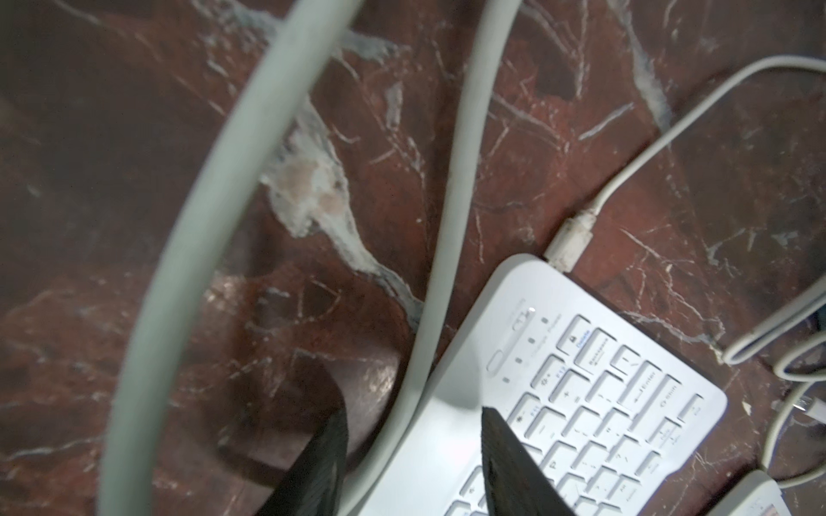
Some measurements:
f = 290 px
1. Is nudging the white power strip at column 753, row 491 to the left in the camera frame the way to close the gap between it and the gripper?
yes
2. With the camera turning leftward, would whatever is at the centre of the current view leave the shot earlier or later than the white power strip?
later
